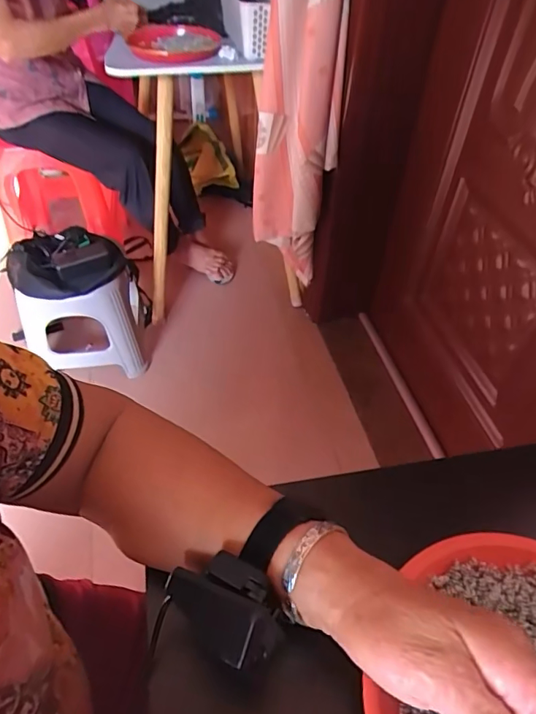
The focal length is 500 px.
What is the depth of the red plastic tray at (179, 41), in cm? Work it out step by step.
Endpoints: (125, 41), (221, 44)
Actual span: about 20.9 cm
Span in pixels = sqrt((221 - 125)^2 + (44 - 41)^2) = 96 px
Depth = focal length * actual span / span in pixels = 500 * 20.9 / 96 = 108.9 cm
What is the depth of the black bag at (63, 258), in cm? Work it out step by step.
Endpoints: (11, 286), (135, 266)
Actual span: about 29.8 cm
Span in pixels = sqrt((135 - 11)^2 + (286 - 266)^2) = 126 px
Depth = focal length * actual span / span in pixels = 500 * 29.8 / 126 = 118.3 cm
